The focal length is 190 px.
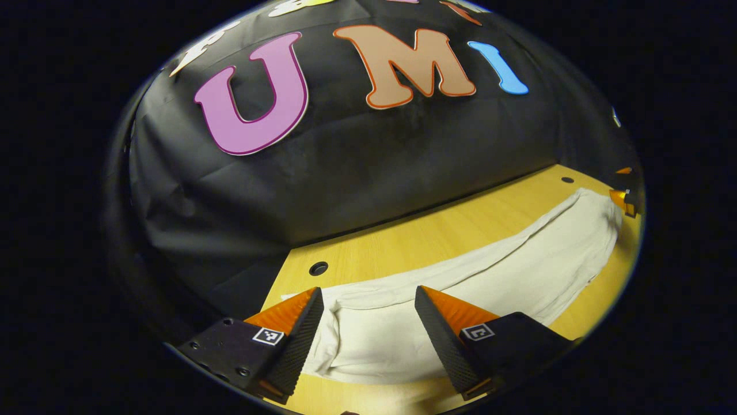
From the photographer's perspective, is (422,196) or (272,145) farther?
(422,196)

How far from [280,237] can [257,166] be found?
23.4cm

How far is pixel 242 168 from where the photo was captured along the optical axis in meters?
0.34

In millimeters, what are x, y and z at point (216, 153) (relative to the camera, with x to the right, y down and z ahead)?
(-356, -155, 299)

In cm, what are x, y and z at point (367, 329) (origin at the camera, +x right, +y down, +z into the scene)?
(-0.2, 19.7, 22.1)

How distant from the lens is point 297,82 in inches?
10.29

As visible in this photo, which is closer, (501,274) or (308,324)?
(308,324)

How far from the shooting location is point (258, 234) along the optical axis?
445 mm

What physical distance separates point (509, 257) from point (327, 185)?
0.40 meters

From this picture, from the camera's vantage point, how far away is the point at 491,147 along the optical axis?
0.39m

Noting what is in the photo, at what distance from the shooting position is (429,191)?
1.466 ft

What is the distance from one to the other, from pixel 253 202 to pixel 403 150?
0.39 metres

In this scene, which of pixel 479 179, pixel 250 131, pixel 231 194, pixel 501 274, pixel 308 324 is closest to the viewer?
pixel 308 324

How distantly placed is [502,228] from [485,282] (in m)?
0.17

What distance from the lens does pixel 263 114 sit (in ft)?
0.94

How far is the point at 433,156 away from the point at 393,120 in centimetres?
13.5

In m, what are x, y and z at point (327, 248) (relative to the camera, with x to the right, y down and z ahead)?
(-0.113, 0.113, 0.488)

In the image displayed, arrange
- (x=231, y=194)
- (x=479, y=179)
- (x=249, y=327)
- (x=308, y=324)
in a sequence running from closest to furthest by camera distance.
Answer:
(x=249, y=327)
(x=308, y=324)
(x=231, y=194)
(x=479, y=179)

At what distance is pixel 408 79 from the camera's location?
11.52 inches

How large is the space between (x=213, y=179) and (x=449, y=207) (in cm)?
62.7

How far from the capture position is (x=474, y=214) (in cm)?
40.7

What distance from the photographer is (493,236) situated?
0.32 meters

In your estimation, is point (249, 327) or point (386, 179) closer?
point (249, 327)
